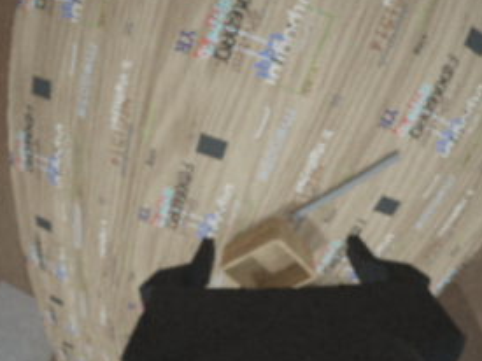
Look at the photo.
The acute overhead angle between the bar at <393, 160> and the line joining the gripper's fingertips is 36 degrees.
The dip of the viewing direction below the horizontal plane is 59 degrees.
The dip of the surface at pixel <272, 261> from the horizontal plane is 1 degree.
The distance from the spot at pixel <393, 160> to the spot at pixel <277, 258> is 8 inches.
